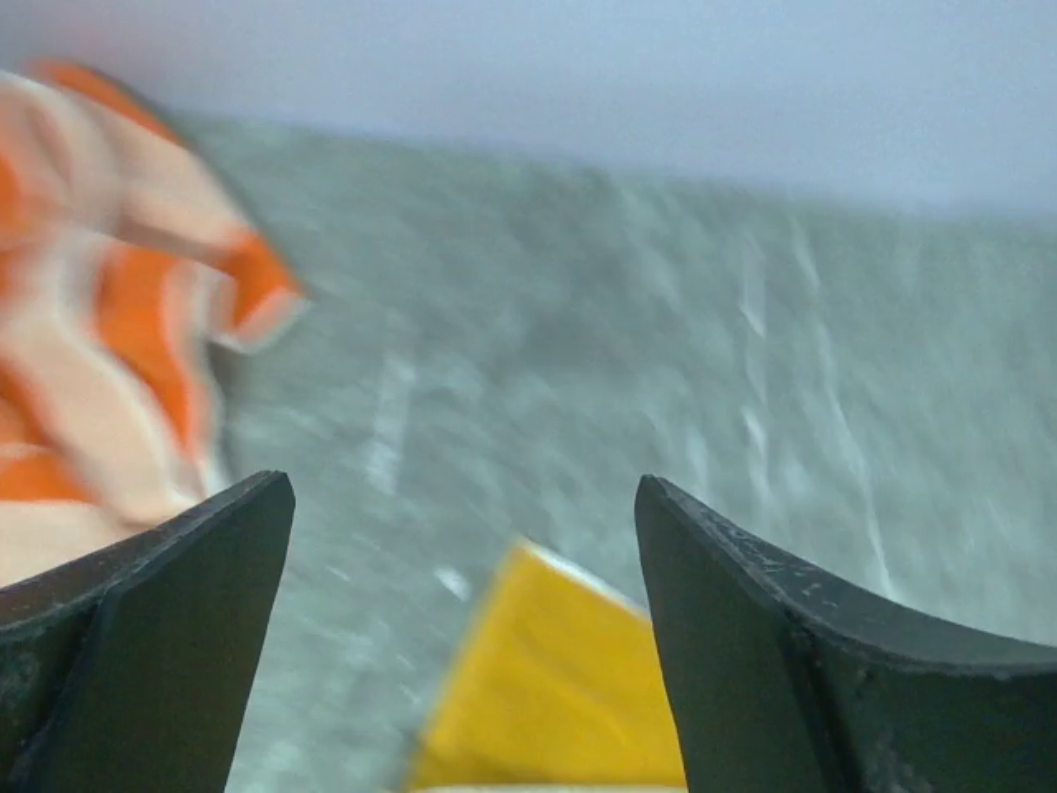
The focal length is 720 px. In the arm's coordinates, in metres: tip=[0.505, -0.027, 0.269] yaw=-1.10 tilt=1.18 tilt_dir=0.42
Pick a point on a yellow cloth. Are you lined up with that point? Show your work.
Yellow cloth: at (552, 714)
Spot straight below the gripper: (422, 563)
Gap right in the picture ≈ 0.073 m
Gap up in the picture ≈ -0.079 m
Picture right, in the arm's axes = (cos(yaw), sin(yaw)) = (cos(-1.10), sin(-1.10)) = (0.454, -0.891)
Picture up, in the arm's axes = (-sin(yaw), cos(yaw)) = (0.891, 0.454)
Move = gap right × picture right + gap up × picture up = 0.073 × (0.454, -0.891) + (-0.079) × (0.891, 0.454) = (-0.037, -0.101) m
Target = tip + move = (0.505, -0.027) + (-0.037, -0.101) = (0.468, -0.128) m
Distance to move = √((-0.037)² + (-0.101)²) = 0.108 m
Lined up (within 0.02 m)? 0.108 ≥ 0.02, so no
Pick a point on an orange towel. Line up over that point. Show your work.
Orange towel: at (47, 268)
Spot straight below the gripper: (422, 563)
Gap right in the picture ≈ -0.189 m
Gap up in the picture ≈ 0.133 m
Picture right, in the arm's axes = (cos(yaw), sin(yaw)) = (cos(-1.10), sin(-1.10)) = (0.454, -0.891)
Picture up, in the arm's axes = (-sin(yaw), cos(yaw)) = (0.891, 0.454)
Move = gap right × picture right + gap up × picture up = -0.189 × (0.454, -0.891) + 0.133 × (0.891, 0.454) = (0.033, 0.229) m
Target = tip + move = (0.505, -0.027) + (0.033, 0.229) = (0.538, 0.202) m
Distance to move = √(0.033² + 0.229²) = 0.231 m
Lined up to begin with (within 0.02 m)? 0.231 ≥ 0.02, so no
